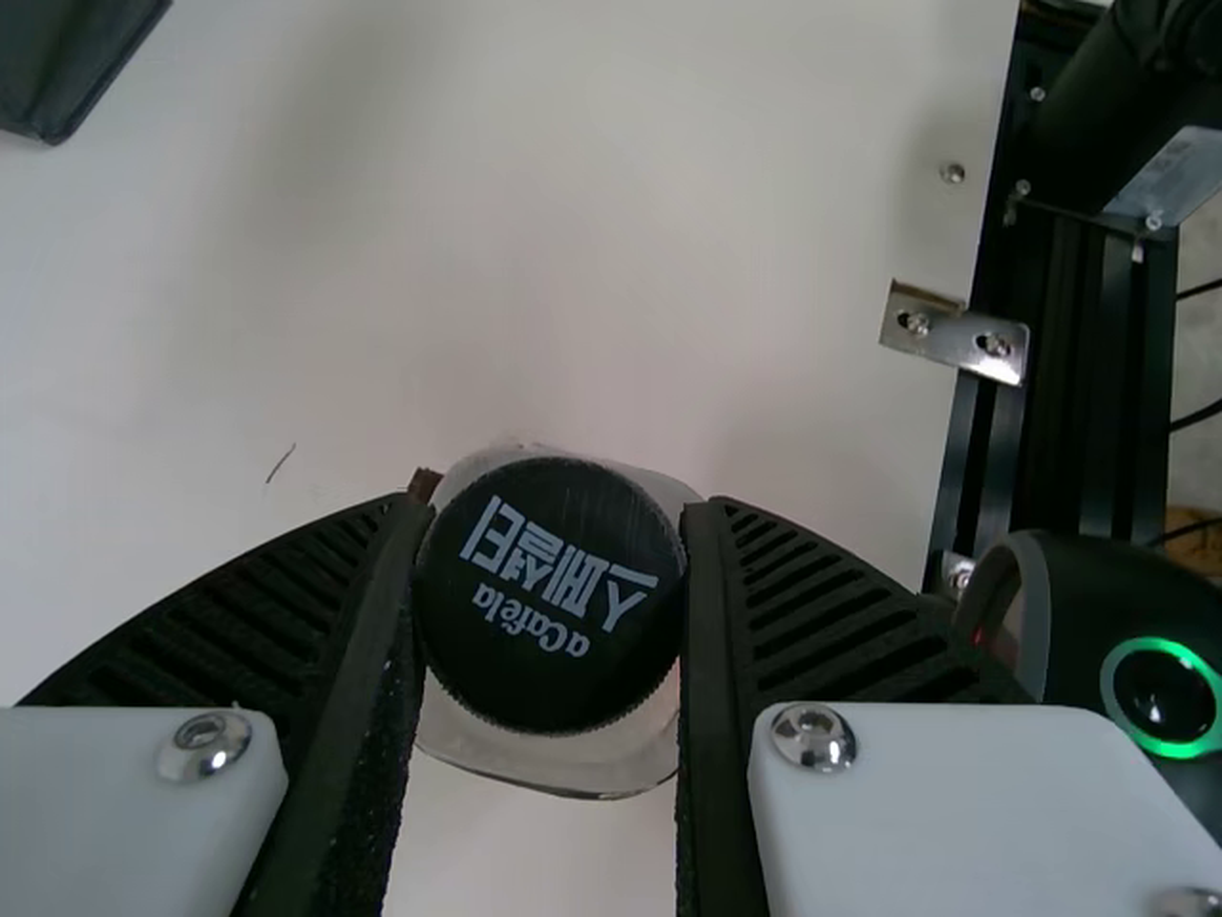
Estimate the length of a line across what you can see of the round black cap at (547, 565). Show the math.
Real size ≈ 3.9 cm
Endpoints: (543, 732), (551, 457)
Apparent size = √((551 − 543)² + (732 − 457)²) = 275 px
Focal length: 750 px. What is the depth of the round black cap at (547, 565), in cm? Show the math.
Depth = focal length × real size / apparent size = 750 × 3.9 / 275 = 10.6 cm
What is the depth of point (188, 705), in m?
0.077
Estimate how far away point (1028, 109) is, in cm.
41.0
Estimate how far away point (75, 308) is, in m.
0.341
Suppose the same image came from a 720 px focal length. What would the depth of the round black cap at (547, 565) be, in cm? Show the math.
Depth = focal length × real size / apparent size = 720 × 3.9 / 275 = 10.2 cm
